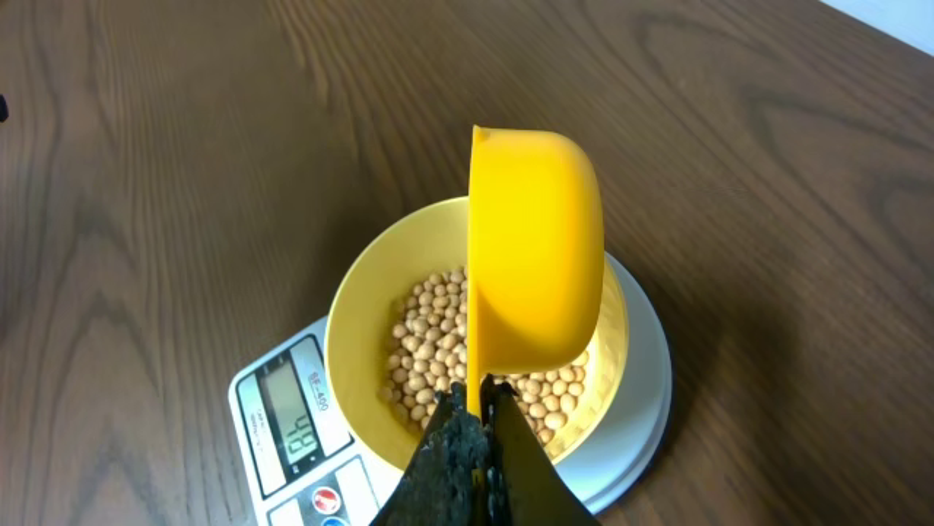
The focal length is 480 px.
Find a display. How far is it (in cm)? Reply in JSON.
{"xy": [299, 443], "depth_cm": 24.1}
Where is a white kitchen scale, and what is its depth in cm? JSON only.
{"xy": [323, 484], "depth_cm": 22.8}
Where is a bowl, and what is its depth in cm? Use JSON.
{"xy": [419, 247], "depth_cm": 22.4}
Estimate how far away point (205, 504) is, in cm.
25.3
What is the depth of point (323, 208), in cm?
34.0
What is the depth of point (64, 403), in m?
0.303
